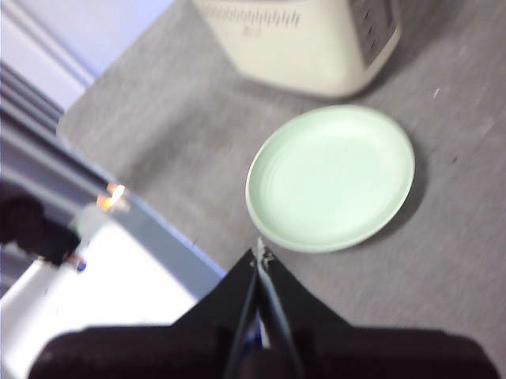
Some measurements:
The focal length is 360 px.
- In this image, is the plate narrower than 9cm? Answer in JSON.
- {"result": false}
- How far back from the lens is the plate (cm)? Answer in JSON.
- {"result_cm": 43.3}
